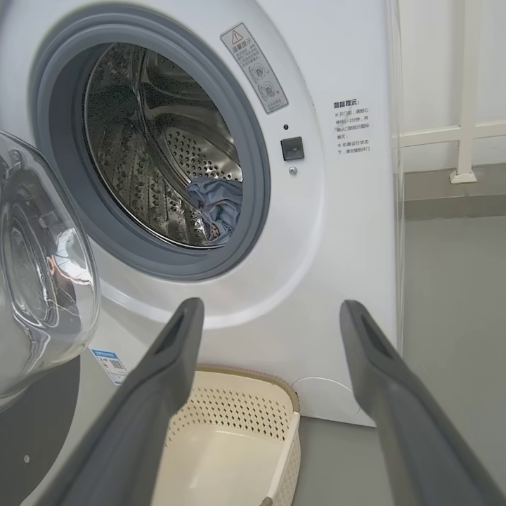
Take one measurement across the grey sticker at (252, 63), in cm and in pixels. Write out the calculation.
Physical span ≈ 8.1 cm
Edge pixels: (231, 28), (280, 108)
Span in pixels = √((280 - 231)² + (108 - 28)²) = 94 px
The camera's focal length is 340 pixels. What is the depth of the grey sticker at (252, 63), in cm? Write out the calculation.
Depth = focal length · physical span / span in pixels = 340 · 8.1 / 94 = 29.3 cm
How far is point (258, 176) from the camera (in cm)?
36.5
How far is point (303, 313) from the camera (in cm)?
42.4
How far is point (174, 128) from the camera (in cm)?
68.8
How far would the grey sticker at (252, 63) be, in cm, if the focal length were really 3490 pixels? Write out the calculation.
Depth = focal length · physical span / span in pixels = 3490 · 8.1 / 94 = 300.7 cm
